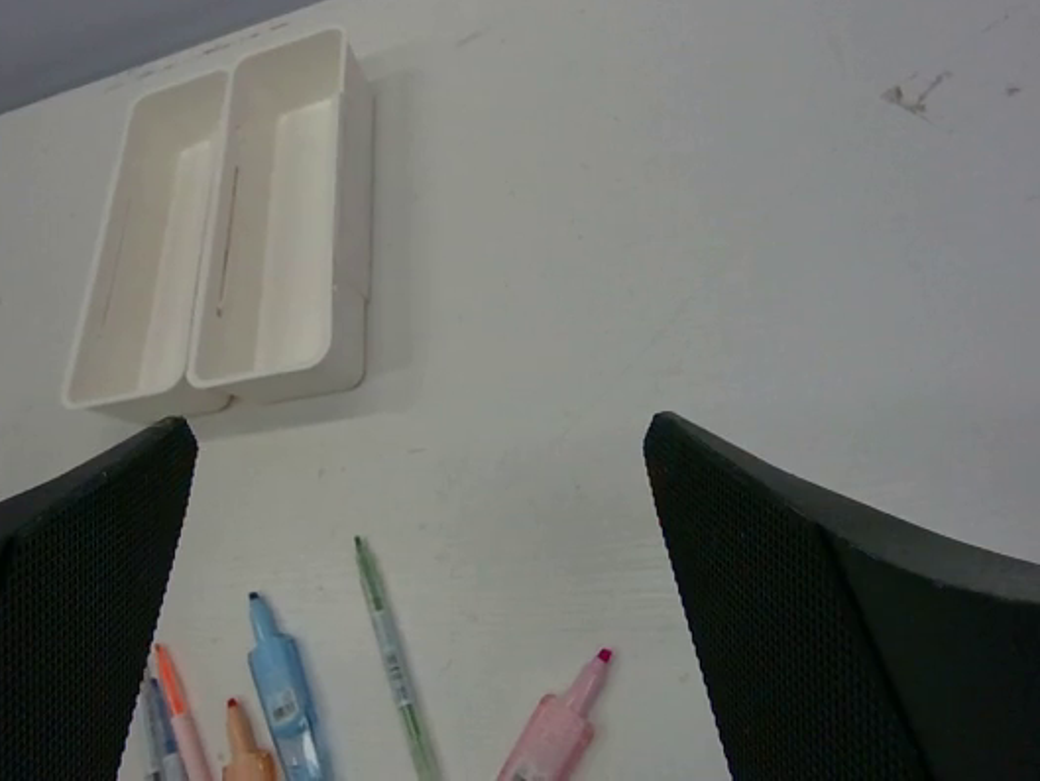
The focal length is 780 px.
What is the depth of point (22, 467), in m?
0.564
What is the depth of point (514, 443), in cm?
43.2
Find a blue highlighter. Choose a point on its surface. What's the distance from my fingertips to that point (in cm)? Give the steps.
Where the fingertips would meet: pixel (419, 414), depth ≈ 14.9 cm
Blue highlighter: pixel (278, 687), depth ≈ 40.6 cm
Ahead = object depth − fingertip depth = 40.6 − 14.9 = 25.7 cm
Right of the fingertips ≈ -7.7 cm
Down from the fingertips ≈ 17.6 cm
Straight-line distance = √(ahead² + right² + down²) = √(25.7² + (-7.7)² + 17.6²) = 32.1 cm
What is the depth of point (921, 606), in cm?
7.0
